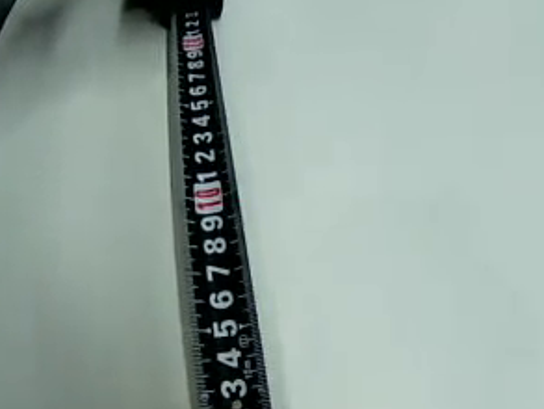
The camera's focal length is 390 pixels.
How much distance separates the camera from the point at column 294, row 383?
13.0 cm
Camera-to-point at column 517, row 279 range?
15.2 cm
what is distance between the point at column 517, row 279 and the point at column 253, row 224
12.2 cm
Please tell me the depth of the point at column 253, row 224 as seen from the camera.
16.0 cm
